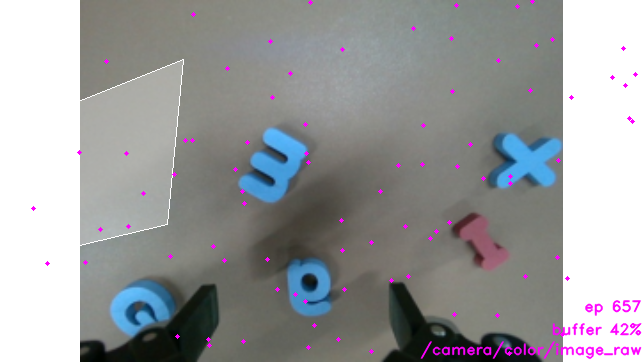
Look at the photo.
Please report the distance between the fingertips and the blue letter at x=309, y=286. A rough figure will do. Something like 0.01m.
